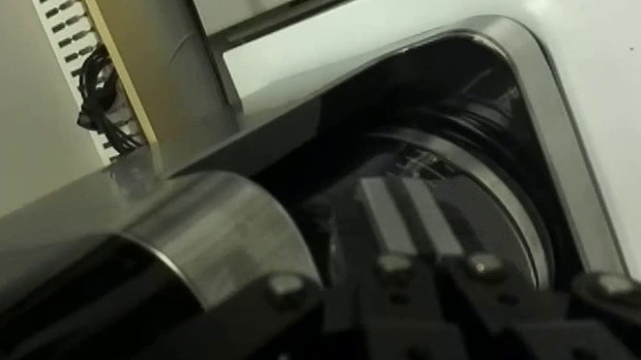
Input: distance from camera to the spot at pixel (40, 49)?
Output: Approximately 59.3 cm.
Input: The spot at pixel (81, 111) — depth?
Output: Around 57.6 cm.
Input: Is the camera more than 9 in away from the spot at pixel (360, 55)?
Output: Yes
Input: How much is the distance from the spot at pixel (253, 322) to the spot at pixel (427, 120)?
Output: About 29.3 cm.
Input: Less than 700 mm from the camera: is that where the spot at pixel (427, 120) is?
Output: Yes
